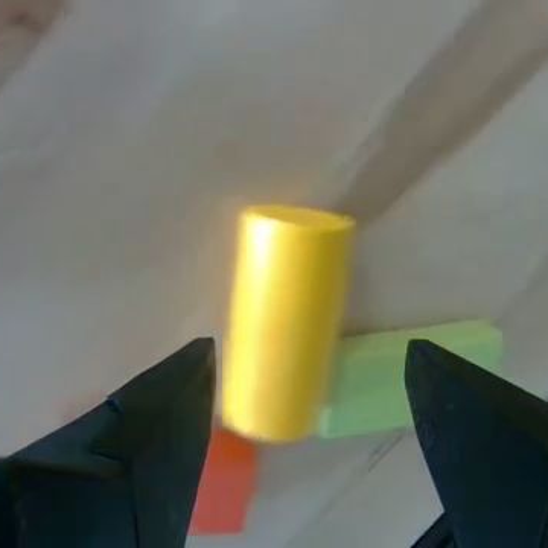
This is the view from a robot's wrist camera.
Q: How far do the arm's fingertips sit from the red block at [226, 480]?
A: From the fingertips, the distance to the red block at [226, 480] comes to 7.0 cm.
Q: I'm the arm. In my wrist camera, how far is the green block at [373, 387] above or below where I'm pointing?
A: In the gripper's frame, the green block at [373, 387] sits relative to its pointing line, up or down, at 3.2 cm down.
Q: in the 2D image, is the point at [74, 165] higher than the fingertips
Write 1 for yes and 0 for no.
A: 1.
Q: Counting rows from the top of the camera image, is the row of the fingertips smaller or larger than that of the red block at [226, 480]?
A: The row number is smaller for the fingertips.
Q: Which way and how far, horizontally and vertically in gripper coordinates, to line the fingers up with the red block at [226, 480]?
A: To center the red block at [226, 480] on the tool axis, the gripper moves 2.6 cm to the left and 5.8 cm down.
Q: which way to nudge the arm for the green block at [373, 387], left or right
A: Measured against the claw, the green block at [373, 387] lies right.
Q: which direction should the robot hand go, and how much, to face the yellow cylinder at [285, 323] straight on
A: Centering the claw on the yellow cylinder at [285, 323] means moving it 0.7 cm to the left and 0.1 cm up.
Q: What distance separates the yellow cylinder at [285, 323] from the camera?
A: Relative to the camera, the yellow cylinder at [285, 323] sits at a depth of 12.8 cm.
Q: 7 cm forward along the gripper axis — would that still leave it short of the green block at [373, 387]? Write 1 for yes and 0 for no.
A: 0
